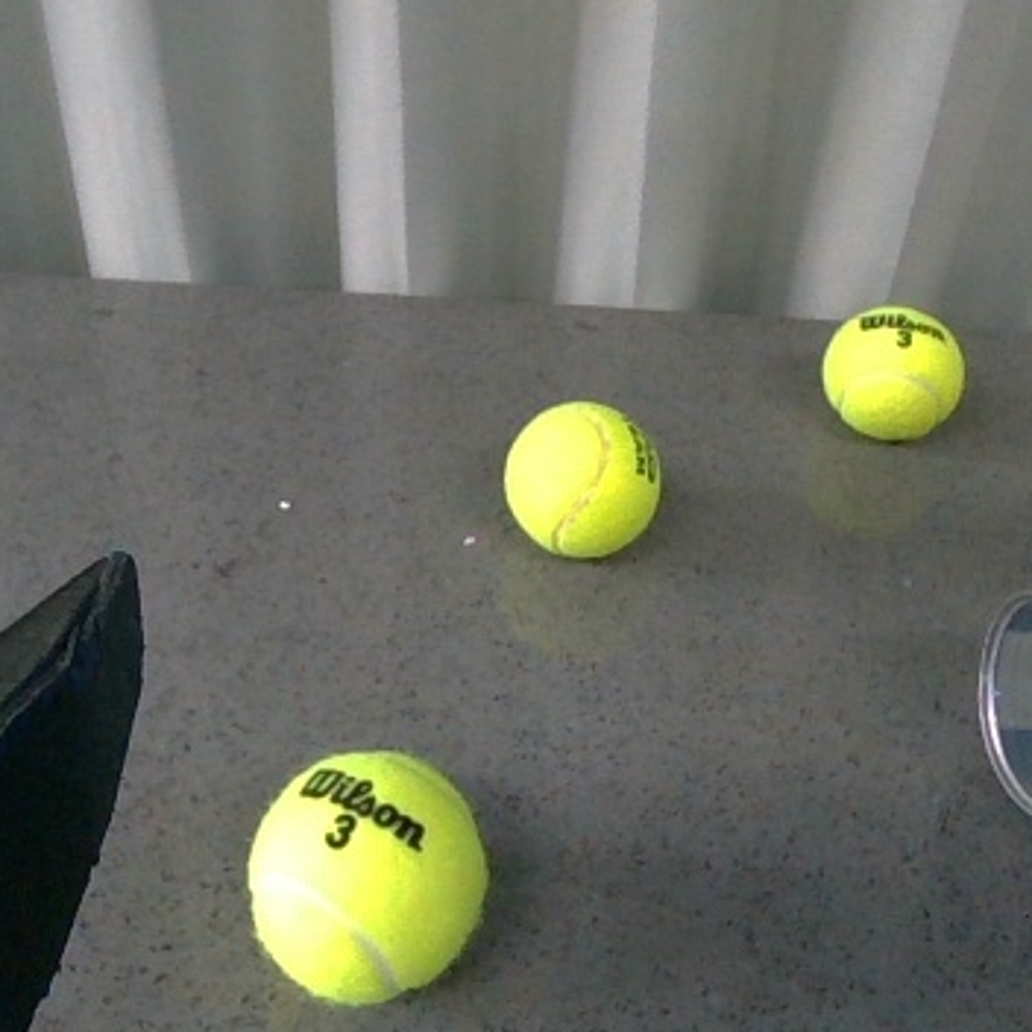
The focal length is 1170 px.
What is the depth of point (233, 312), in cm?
68.8
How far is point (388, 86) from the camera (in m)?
0.637
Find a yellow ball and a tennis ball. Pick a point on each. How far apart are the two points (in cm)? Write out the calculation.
Yellow ball: pixel (892, 359), depth ≈ 57.5 cm
Tennis ball: pixel (370, 878), depth ≈ 31.3 cm
Offset in the image plane ≈ 26.7 cm
Depth offset = 57.5 − 31.3 = 26.2 cm
Total distance = √(offset in the image plane² + depth offset²) = √(26.7² + 26.2²) = 37.4 cm
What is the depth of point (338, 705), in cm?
43.4
